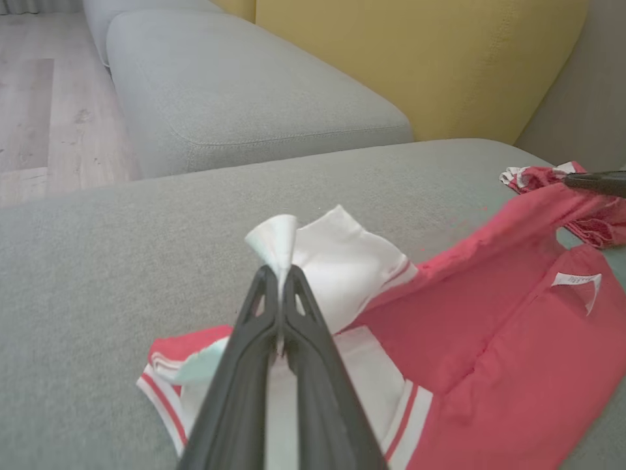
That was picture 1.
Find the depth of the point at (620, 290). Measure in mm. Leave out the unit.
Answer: 319
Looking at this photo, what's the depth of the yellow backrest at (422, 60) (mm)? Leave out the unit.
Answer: 755
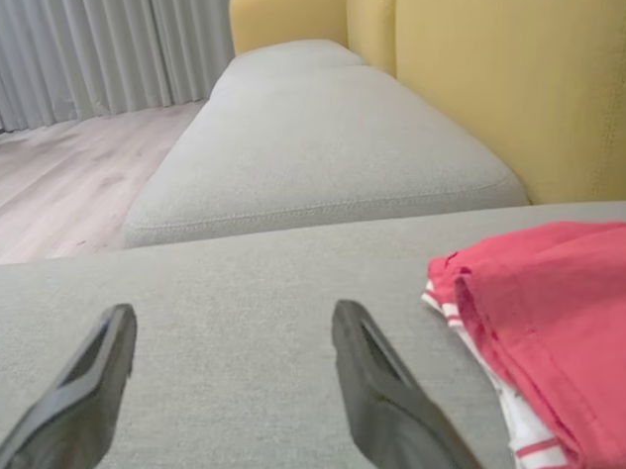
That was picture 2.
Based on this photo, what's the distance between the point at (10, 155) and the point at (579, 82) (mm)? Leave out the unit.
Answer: 3135
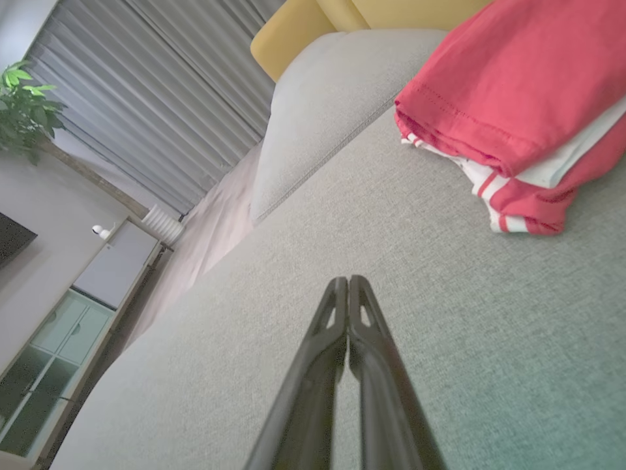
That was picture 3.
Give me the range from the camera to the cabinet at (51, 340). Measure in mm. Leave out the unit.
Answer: 1949
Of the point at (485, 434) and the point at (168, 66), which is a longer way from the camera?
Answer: point at (168, 66)
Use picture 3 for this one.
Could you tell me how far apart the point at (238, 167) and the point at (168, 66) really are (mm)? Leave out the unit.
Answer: 1153
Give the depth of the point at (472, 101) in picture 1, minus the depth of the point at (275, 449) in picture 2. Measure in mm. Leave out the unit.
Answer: 487
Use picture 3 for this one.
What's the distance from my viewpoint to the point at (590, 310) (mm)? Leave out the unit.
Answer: 115
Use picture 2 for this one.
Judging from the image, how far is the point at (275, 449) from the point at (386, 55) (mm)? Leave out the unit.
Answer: 1608
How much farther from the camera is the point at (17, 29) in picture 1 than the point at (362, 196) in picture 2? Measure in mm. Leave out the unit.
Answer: 1304
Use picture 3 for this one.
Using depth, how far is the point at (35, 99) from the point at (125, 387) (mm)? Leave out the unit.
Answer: 3552
